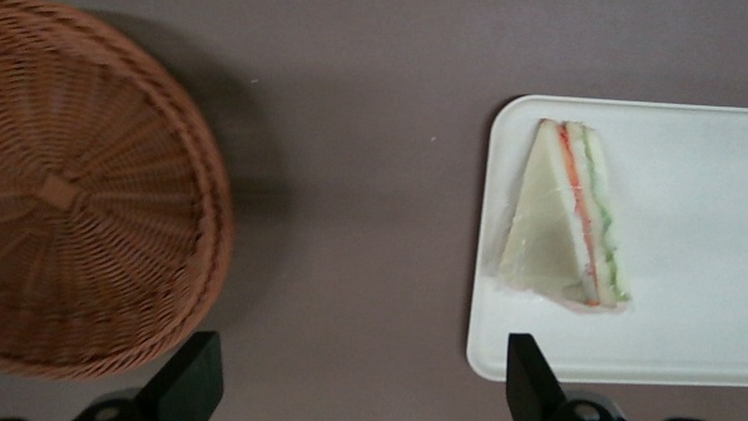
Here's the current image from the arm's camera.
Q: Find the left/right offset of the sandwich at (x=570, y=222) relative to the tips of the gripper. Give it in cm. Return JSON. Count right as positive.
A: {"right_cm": 13.0}
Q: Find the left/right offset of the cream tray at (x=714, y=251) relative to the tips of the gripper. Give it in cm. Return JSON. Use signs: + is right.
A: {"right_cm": 29.1}
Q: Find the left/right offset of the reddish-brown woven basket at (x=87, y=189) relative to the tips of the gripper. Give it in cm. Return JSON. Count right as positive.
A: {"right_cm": -23.7}
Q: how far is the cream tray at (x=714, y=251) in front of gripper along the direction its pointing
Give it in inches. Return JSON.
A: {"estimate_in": 10.3}
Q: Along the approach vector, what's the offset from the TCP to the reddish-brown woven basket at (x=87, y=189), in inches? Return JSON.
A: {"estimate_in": 8.8}
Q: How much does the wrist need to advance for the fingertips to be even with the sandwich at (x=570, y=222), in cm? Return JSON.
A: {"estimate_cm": 17.8}
